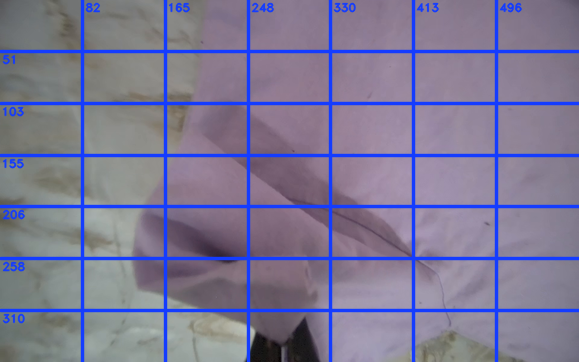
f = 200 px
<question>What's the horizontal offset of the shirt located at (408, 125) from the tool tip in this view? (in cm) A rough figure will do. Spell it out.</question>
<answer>eight centimetres right</answer>
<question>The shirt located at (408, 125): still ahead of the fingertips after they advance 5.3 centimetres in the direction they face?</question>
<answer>yes</answer>
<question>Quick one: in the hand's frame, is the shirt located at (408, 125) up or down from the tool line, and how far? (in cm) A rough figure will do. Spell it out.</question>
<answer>six centimetres up</answer>
